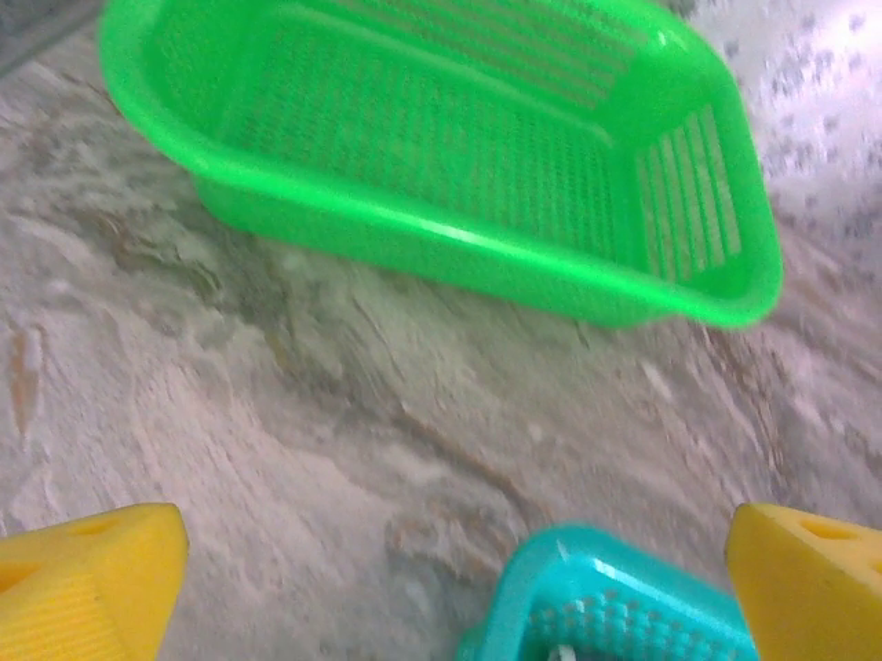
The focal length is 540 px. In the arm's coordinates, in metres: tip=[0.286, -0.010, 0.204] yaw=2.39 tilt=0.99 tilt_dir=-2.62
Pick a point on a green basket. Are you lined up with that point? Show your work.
Green basket: pixel (546, 154)
Spot straight below the gripper: (292, 581)
Error right in the image ≈ 0.153 m
Error up in the image ≈ 0.308 m
Image right, in the arm's axes = (cos(yaw), sin(yaw)) = (cos(2.39), sin(2.39)) = (-0.731, 0.683)
Image up, in the arm's axes = (-sin(yaw), cos(yaw)) = (-0.683, -0.731)
Move = error right × image right + error up × image up = 0.153 × (-0.731, 0.683) + 0.308 × (-0.683, -0.731) = (-0.322, -0.121) m
Goal = tip + move = (0.286, -0.010) + (-0.322, -0.121) = (-0.036, -0.131) m
Length of the move = √((-0.322)² + (-0.121)²) = 0.344 m
Lined up (within 0.02 m)? 0.344 ≥ 0.02, so no
